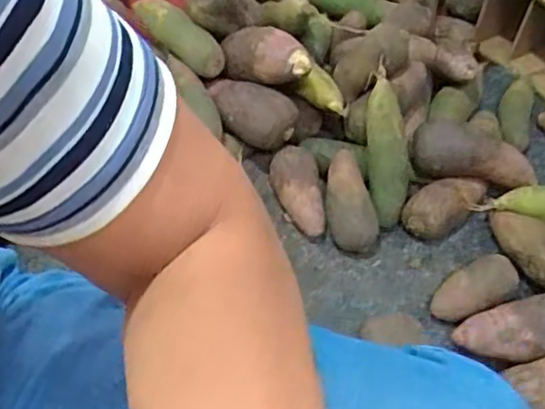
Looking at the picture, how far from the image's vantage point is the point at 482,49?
1.16 meters

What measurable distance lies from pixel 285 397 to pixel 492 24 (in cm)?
104.1

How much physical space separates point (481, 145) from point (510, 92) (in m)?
0.26

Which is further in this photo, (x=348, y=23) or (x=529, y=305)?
(x=348, y=23)

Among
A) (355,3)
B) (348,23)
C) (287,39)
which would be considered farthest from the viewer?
(355,3)

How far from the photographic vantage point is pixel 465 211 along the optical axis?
86.7 cm

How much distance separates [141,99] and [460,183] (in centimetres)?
72.6

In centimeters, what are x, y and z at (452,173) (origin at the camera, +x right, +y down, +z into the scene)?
(25.9, -4.5, 89.4)

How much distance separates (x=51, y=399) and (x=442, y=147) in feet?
2.27

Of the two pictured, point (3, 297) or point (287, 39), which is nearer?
point (3, 297)

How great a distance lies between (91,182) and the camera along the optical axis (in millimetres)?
222

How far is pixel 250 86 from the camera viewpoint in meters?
0.88

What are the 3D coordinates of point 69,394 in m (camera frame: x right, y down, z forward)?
(-0.100, 0.094, 0.312)

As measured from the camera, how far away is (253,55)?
86.3cm

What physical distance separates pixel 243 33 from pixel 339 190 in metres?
0.26

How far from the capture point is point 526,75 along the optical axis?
1.07 m

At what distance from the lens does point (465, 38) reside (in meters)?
1.12

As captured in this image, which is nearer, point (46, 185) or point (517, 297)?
point (46, 185)

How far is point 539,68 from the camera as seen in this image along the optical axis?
1.07 m

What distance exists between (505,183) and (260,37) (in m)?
0.39

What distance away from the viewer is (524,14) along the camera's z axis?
1040mm

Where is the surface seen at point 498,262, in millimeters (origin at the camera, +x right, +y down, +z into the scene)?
(290, 75, 797)

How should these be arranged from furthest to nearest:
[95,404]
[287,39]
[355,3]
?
[355,3] → [287,39] → [95,404]
